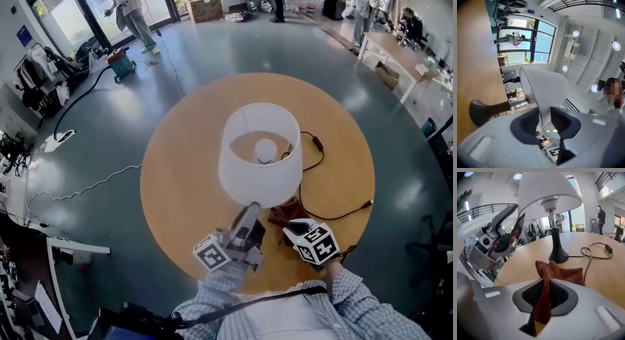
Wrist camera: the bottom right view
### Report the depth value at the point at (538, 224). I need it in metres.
About 3.632 metres

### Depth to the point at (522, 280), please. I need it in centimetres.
About 16.0 centimetres

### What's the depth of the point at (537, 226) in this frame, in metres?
About 3.603 metres

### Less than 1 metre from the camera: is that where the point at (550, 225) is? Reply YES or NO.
NO

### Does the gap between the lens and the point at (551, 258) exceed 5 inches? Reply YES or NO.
YES

